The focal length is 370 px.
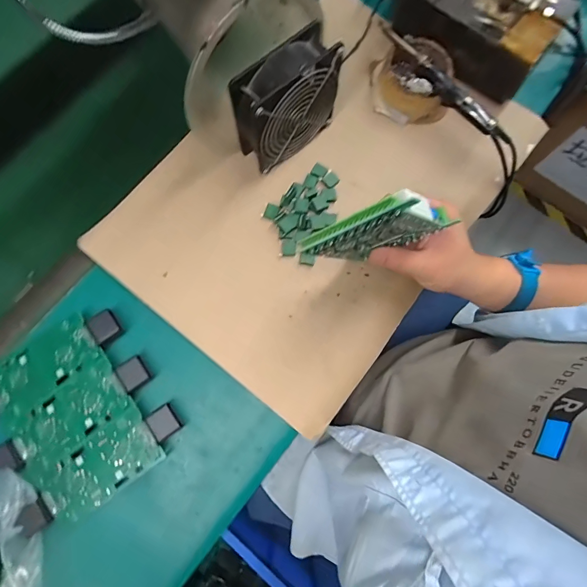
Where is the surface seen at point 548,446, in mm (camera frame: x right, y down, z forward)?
(147, 88, 214)

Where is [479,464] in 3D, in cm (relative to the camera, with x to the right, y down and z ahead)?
(12.2, 11.3, 24.3)

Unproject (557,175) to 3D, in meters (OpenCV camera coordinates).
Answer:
(0.780, -0.348, 1.091)

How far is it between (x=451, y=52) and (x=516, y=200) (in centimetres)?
94.5

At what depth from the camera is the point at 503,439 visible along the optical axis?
24.4 cm

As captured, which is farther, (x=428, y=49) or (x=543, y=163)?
(x=543, y=163)

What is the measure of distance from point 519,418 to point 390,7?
20.68 inches

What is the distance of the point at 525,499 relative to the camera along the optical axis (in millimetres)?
198

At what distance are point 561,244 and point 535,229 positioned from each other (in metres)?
0.090

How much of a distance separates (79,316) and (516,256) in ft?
1.586

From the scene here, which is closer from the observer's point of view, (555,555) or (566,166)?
(555,555)

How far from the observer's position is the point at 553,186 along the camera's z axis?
44.96 inches

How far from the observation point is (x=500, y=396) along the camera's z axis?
0.911ft

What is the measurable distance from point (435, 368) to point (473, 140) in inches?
11.13

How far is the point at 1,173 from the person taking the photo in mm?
437

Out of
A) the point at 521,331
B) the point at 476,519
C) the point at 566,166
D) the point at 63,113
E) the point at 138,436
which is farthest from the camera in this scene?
the point at 566,166

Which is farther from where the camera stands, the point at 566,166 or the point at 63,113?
the point at 566,166

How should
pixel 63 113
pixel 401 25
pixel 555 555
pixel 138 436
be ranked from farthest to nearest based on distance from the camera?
pixel 401 25
pixel 63 113
pixel 138 436
pixel 555 555

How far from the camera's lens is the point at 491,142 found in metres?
0.432

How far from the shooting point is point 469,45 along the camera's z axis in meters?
0.449

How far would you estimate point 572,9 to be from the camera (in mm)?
425

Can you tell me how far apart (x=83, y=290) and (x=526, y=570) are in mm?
436

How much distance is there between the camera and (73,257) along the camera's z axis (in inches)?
17.46
